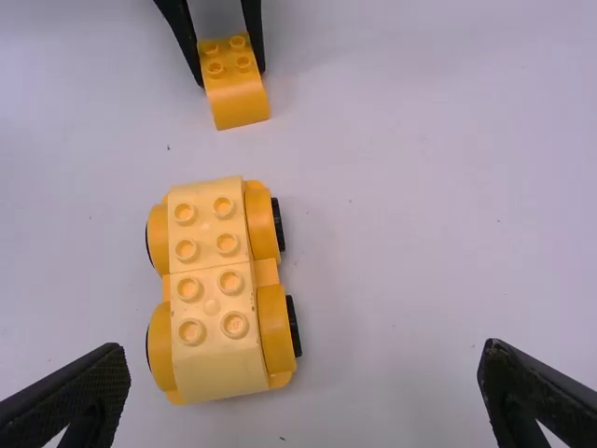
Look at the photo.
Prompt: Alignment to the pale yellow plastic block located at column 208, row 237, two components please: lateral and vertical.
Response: Left by 3.8 cm; up by 0.5 cm.

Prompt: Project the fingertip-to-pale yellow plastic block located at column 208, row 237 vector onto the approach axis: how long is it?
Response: 6.1 cm.

